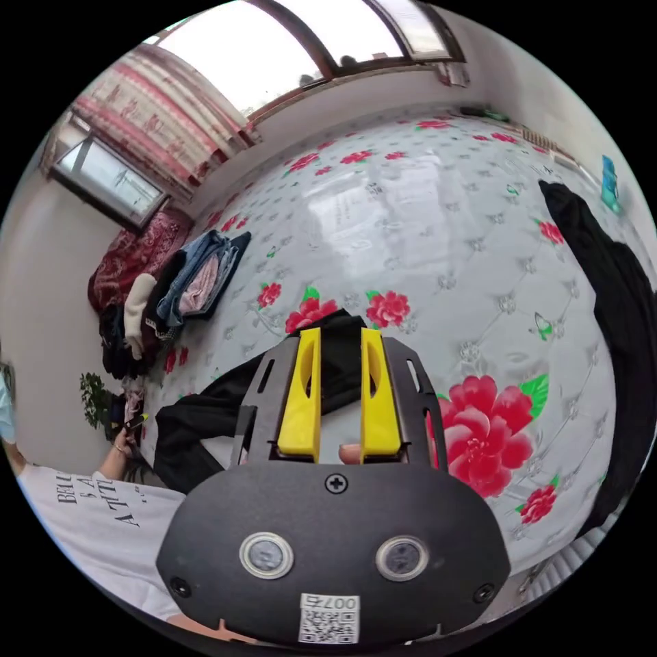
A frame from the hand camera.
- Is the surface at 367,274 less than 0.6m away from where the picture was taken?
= Yes.
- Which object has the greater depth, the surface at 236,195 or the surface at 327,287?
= surface at 236,195
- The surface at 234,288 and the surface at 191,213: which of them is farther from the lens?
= surface at 191,213
